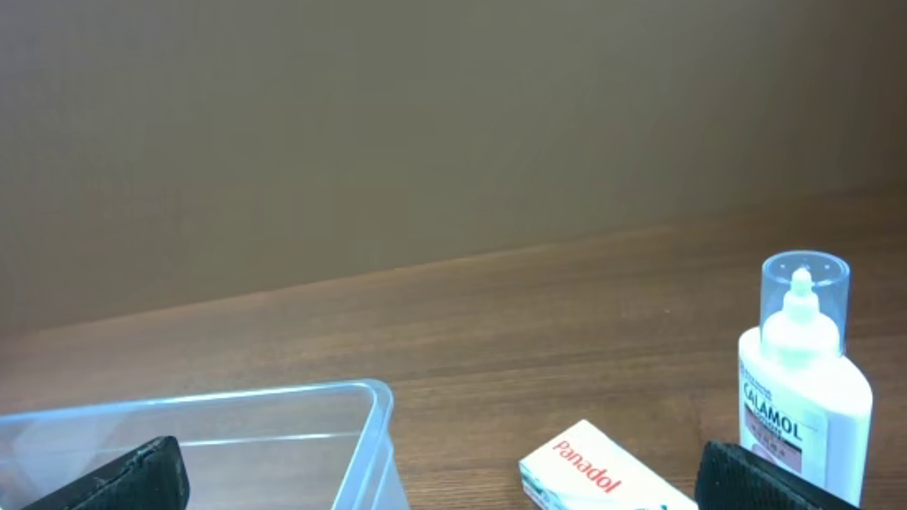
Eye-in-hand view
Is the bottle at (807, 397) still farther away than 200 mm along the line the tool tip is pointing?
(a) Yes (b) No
(b)
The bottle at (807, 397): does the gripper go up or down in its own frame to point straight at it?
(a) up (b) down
(b)
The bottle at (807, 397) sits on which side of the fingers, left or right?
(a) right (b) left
(a)
